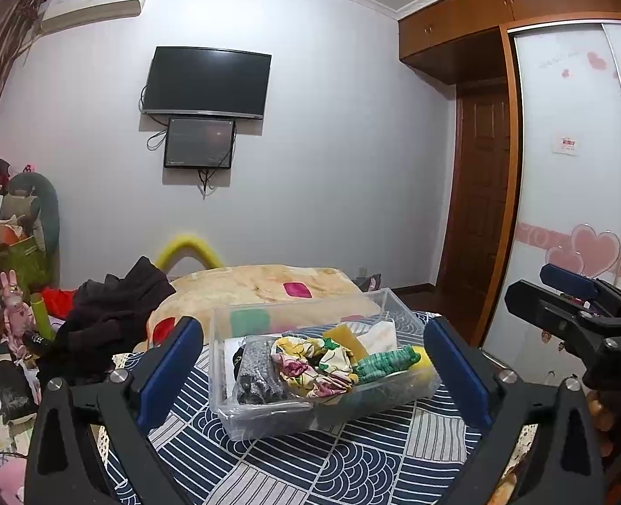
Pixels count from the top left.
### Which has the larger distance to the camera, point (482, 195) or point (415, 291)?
Point (415, 291)

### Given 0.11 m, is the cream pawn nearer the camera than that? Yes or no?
I can't see the cream pawn here.

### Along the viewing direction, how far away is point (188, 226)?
1.48 m

